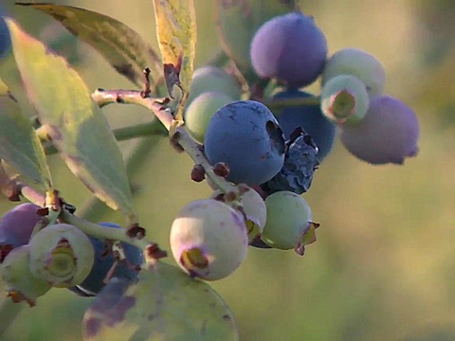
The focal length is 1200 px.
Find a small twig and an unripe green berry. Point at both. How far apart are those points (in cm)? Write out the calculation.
Small twig: pixel (91, 225), depth ≈ 19.6 cm
Unripe green berry: pixel (209, 240), depth ≈ 18.7 cm
Offset across the image ≈ 2.0 cm
Depth offset = 19.6 - 18.7 = 0.9 cm
Total distance = √(offset across the image² + depth offset²) = √(2.0² + 0.9²) = 2.2 cm
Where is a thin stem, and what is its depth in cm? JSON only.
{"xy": [168, 125], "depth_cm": 20.0}
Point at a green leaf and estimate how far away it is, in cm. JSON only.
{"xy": [73, 121], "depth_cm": 19.6}
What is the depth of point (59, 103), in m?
0.20
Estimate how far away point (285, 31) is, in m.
0.26
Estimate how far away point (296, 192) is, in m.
0.22
